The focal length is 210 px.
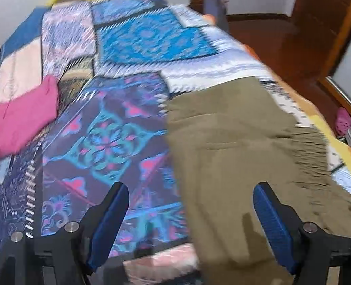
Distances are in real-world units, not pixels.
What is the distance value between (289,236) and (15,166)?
34.1cm

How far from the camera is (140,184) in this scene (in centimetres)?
21.4

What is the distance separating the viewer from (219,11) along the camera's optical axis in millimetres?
1268

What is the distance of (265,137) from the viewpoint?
0.212 meters

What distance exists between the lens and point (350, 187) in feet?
0.757

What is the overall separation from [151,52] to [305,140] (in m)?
0.346

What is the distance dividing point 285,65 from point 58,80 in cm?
146.3

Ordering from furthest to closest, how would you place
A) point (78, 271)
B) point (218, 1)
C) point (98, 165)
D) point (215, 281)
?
point (218, 1)
point (98, 165)
point (215, 281)
point (78, 271)

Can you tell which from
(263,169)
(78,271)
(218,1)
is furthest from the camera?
(218,1)

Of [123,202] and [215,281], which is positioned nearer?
[123,202]

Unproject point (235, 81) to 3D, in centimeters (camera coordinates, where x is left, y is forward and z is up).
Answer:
(-10.2, 33.4, 10.3)

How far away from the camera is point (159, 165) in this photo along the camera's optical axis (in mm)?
232

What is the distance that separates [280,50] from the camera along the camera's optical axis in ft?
4.668

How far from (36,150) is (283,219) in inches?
11.45

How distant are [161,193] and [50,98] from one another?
312 mm

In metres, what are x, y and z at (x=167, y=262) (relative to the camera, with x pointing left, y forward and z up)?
(0.009, 0.158, -0.104)

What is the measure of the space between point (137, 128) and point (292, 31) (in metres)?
2.136

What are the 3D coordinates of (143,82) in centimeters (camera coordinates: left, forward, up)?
(5.1, 31.8, 9.4)

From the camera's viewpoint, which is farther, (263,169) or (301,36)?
(301,36)

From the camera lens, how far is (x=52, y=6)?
521mm

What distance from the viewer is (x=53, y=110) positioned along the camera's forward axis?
332mm

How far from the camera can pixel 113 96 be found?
296 mm

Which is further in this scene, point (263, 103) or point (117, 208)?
point (263, 103)
